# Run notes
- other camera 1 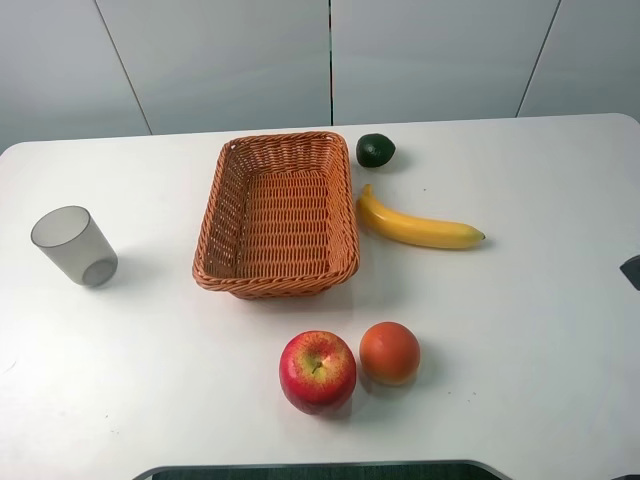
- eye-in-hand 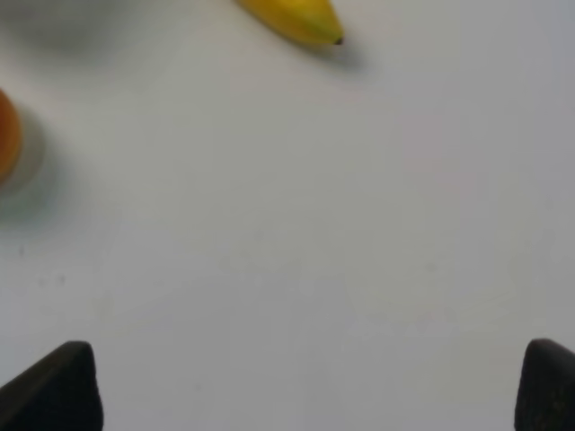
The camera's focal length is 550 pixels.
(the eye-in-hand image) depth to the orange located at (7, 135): 28.4 cm
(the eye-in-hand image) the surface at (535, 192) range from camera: 35.4 cm
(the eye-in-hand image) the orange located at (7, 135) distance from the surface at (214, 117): 11.0 cm
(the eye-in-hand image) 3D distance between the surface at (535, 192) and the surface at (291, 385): 19.7 cm
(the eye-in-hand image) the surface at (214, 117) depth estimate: 32.6 cm
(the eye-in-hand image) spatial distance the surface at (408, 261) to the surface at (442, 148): 7.5 cm
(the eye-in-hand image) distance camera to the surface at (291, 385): 32.5 cm
